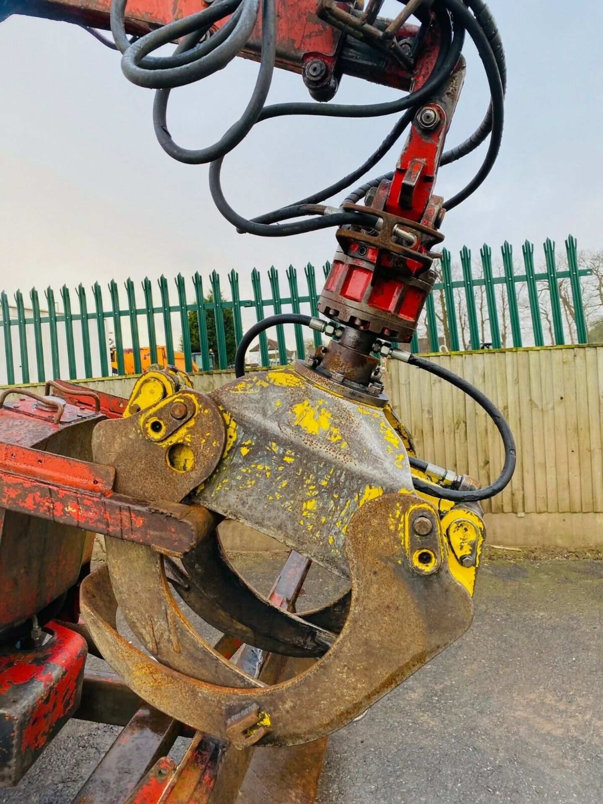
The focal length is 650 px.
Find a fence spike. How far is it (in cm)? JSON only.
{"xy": [576, 289], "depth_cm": 475.4}
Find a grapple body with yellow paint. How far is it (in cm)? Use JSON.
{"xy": [301, 504], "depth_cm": 138.9}
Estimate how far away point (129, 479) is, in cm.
141.7
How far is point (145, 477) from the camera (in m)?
1.413
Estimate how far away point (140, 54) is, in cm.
145.3
